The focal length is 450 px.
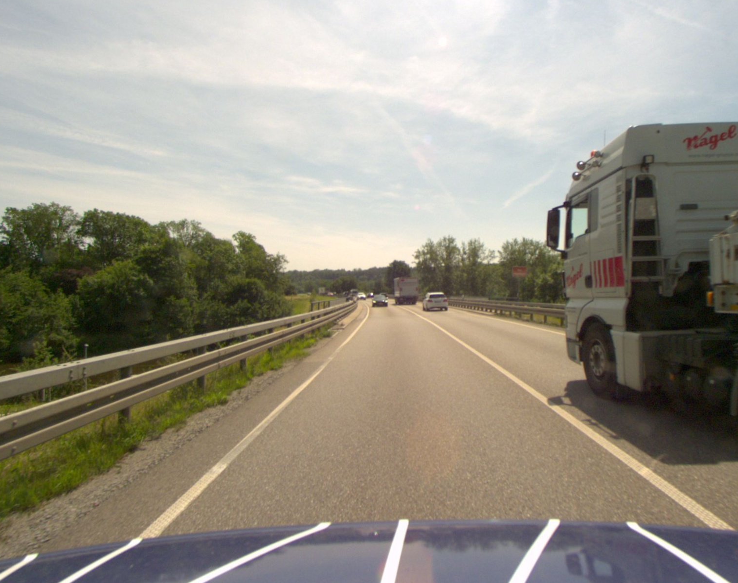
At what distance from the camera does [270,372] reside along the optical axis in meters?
9.79

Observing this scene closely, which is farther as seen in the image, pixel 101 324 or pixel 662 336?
pixel 101 324

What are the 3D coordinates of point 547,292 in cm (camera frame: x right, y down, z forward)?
(2653, 13, 6358)

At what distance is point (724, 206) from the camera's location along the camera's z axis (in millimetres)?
3584

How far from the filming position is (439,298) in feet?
115

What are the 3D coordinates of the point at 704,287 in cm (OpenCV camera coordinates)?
(298, -3, 369)

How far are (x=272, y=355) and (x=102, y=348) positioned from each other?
80.4 m

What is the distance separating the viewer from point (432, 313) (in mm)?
32973

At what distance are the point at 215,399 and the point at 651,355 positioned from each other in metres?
6.14

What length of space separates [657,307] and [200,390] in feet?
21.4

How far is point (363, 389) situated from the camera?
26.1ft

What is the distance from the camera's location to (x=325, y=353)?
510 inches

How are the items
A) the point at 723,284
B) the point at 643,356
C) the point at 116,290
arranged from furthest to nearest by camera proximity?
the point at 116,290, the point at 643,356, the point at 723,284

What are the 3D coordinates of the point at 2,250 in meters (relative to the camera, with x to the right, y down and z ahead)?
(-64.01, -7.20, 84.47)

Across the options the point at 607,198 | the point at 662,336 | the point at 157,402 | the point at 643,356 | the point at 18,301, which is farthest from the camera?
the point at 18,301

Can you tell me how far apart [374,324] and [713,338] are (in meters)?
20.7

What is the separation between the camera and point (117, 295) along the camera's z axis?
8271 centimetres

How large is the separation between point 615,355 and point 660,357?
3.39 ft

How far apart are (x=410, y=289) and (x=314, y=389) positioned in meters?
52.5

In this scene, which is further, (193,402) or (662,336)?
(193,402)

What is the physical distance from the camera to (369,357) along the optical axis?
11.9 metres

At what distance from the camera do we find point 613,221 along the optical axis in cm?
551

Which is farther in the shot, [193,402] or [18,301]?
[18,301]
